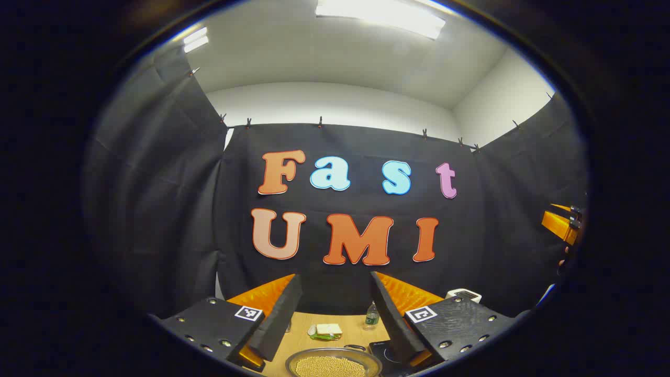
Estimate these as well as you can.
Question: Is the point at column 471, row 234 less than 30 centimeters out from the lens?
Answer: no

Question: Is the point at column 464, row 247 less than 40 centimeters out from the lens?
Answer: no

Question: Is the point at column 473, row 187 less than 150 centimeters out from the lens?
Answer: yes

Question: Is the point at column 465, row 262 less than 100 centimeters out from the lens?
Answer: yes

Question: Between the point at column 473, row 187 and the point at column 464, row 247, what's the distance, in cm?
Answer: 38.8

